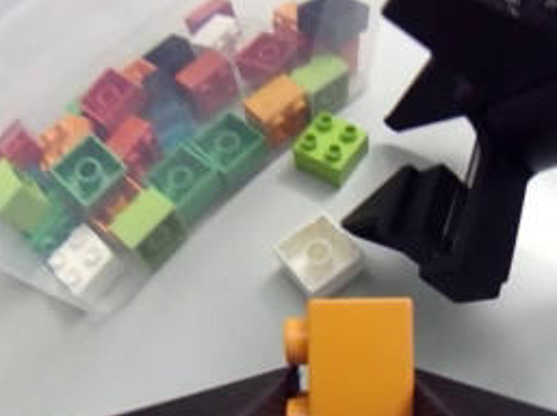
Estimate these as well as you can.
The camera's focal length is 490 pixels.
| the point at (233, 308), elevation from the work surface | 0.000 m. |
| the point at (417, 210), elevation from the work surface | 0.069 m. |
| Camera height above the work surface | 0.231 m. |
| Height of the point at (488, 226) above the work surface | 0.075 m. |
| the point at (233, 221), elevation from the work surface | 0.000 m. |
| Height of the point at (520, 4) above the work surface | 0.142 m. |
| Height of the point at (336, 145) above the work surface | 0.021 m. |
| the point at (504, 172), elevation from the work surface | 0.080 m. |
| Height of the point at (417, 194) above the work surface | 0.069 m. |
